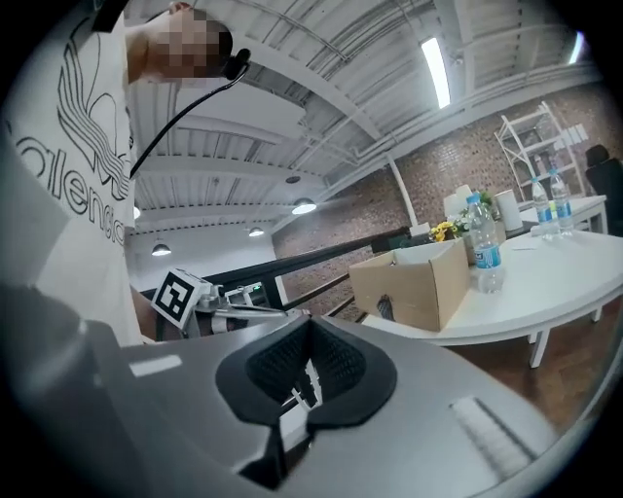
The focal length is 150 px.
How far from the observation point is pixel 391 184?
2790mm

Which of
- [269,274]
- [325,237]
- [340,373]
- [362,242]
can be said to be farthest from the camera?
[325,237]

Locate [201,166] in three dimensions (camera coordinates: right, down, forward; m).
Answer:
(-1.619, -1.162, 1.688)

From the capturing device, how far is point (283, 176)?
8.975ft

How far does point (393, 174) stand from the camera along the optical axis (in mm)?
2720

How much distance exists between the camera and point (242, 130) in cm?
136.9

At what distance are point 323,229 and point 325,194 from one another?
1.00 m

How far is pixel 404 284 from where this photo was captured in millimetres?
244

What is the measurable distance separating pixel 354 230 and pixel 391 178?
1.47 meters

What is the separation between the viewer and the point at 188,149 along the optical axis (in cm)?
145.9

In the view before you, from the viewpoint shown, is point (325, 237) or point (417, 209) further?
point (325, 237)

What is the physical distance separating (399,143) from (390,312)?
11.601ft

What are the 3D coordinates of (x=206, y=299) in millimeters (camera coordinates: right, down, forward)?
(-138, 69, 162)

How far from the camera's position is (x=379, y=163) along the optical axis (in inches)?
112.54

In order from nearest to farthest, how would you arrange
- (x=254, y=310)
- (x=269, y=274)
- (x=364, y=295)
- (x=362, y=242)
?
(x=254, y=310) → (x=364, y=295) → (x=269, y=274) → (x=362, y=242)

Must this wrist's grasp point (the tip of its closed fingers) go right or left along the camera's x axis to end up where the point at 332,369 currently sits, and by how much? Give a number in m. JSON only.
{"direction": "right", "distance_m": 0.020}

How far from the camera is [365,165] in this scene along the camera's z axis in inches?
116.94

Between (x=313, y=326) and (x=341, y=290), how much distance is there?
3.83 m

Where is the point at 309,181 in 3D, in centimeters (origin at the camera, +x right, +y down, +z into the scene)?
(-7.5, -158.1, 339.9)

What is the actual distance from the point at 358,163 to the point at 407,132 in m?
1.21

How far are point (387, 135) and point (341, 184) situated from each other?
1592 mm

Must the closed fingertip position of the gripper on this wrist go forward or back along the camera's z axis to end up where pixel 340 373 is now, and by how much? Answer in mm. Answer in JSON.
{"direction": "back", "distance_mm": 36}

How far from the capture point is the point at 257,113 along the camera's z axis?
4.049 ft

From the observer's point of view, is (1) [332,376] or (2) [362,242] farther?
(2) [362,242]

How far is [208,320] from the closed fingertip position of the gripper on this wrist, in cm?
14.3

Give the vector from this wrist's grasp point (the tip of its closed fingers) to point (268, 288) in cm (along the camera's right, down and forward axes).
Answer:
(-18.2, 12.8, 49.9)

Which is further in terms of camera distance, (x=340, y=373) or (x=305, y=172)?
(x=305, y=172)
